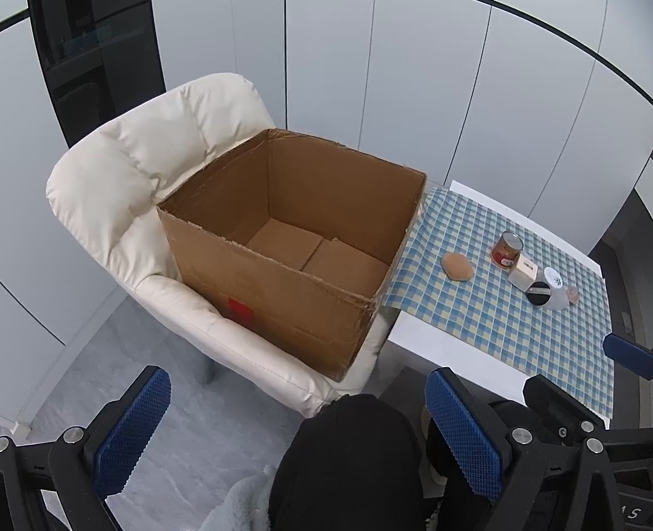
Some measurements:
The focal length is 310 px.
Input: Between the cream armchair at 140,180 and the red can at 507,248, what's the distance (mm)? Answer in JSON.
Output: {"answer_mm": 704}
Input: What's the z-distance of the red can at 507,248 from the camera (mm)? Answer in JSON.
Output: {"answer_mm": 552}
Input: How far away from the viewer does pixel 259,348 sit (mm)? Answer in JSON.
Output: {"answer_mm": 346}
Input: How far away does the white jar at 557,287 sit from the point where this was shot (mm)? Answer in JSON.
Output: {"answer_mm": 510}
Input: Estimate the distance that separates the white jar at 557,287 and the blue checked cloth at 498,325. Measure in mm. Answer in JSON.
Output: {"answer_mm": 183}
